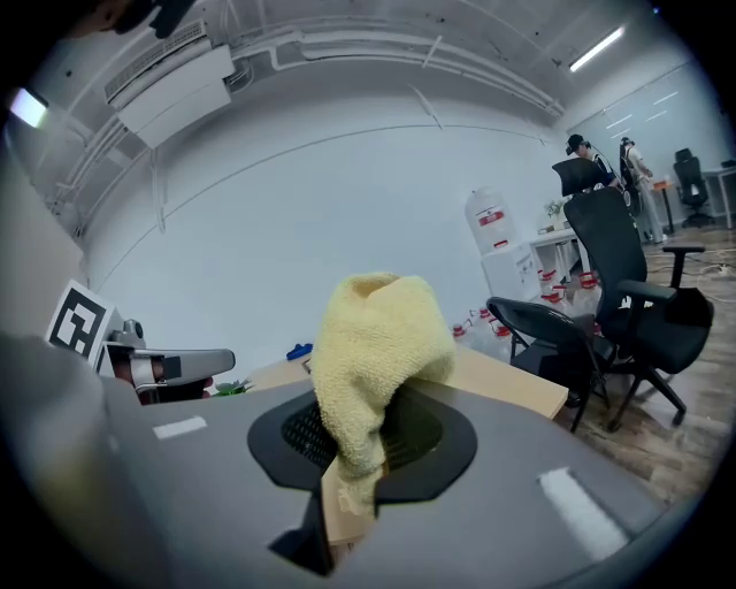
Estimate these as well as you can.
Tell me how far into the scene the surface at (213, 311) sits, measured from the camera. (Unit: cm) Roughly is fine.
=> 94 cm
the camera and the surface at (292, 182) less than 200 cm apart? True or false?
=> true
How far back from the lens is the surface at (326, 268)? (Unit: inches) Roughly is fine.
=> 42 in
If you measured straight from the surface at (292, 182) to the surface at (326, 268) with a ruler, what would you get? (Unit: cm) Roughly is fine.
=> 66 cm
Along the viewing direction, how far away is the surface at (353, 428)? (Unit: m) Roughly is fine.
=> 0.07 m
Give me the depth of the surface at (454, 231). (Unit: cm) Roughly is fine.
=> 122 cm
